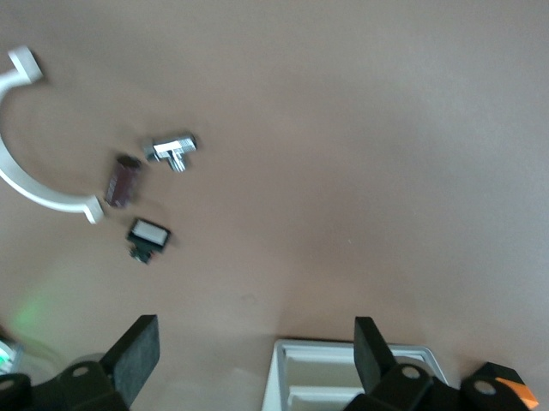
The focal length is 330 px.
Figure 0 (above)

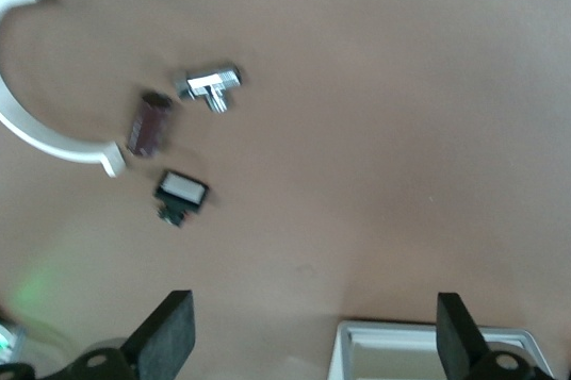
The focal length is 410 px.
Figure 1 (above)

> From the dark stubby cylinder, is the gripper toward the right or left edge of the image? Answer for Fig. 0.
right
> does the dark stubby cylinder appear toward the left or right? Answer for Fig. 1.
left
